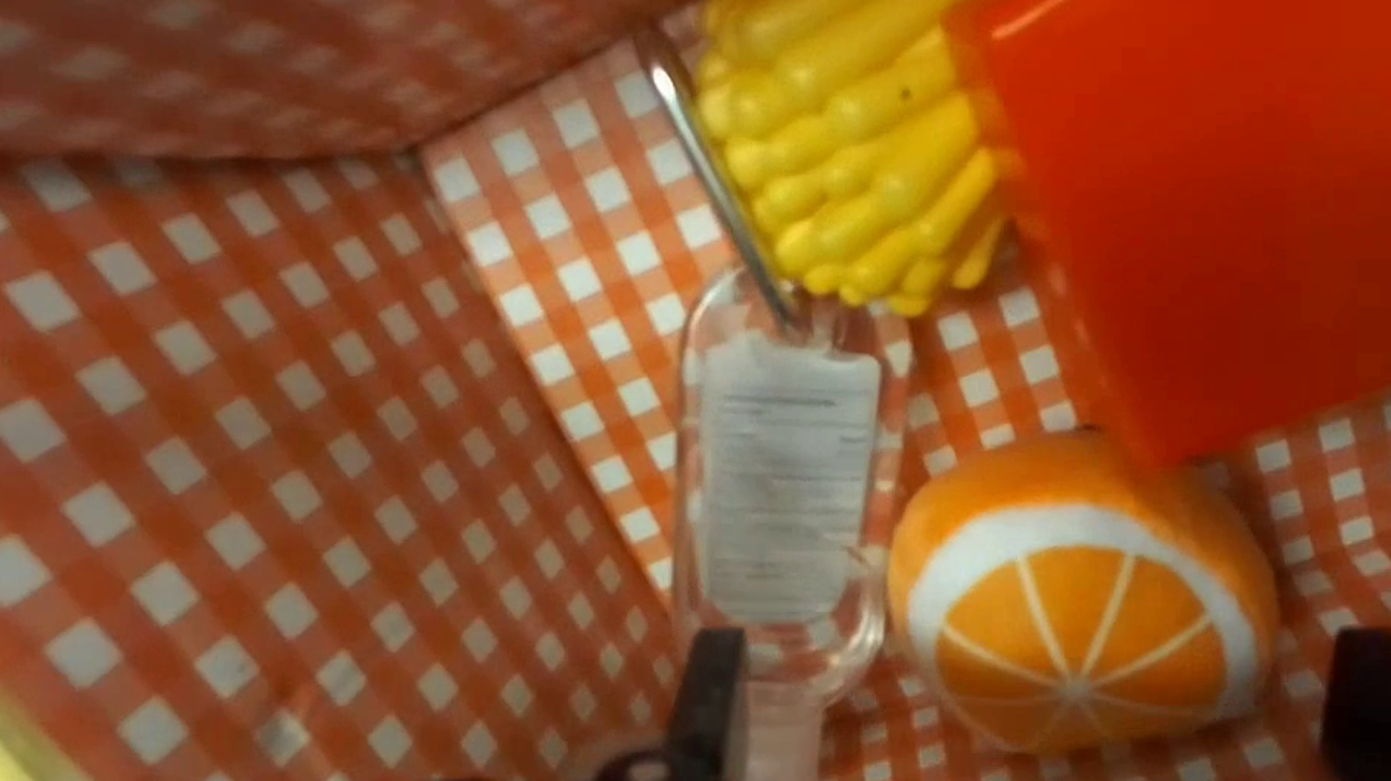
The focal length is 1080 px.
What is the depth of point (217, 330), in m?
0.14
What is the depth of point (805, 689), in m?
0.20
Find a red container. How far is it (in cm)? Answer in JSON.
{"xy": [1287, 208], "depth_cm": 12.8}
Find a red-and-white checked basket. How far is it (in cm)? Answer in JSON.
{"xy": [168, 440], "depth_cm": 12.8}
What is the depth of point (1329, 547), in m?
0.20
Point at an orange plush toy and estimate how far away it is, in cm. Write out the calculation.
Position in the image: (1079, 617)
Edges: (887, 613), (1269, 569)
Span in pixels = √((1269 - 887)² + (613 - 569)²) = 385 px
Actual span ≈ 6.0 cm
Distance = focal length × actual span / span in pixels = 1080 × 6.0 / 385 = 16.8 cm
